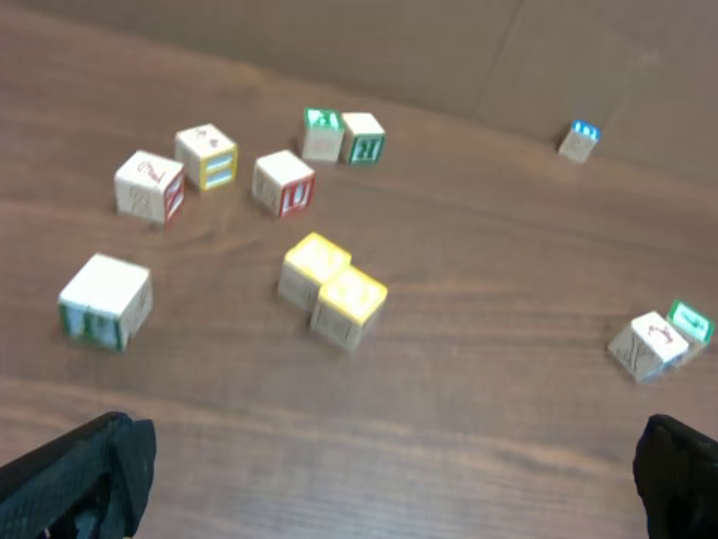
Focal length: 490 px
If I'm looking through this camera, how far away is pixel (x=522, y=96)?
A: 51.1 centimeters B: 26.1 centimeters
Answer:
A
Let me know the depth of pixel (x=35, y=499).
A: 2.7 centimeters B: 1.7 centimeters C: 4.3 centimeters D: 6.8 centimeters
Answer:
D
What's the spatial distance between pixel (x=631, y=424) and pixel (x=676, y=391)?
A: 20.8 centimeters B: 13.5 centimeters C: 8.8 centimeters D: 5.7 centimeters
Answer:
D
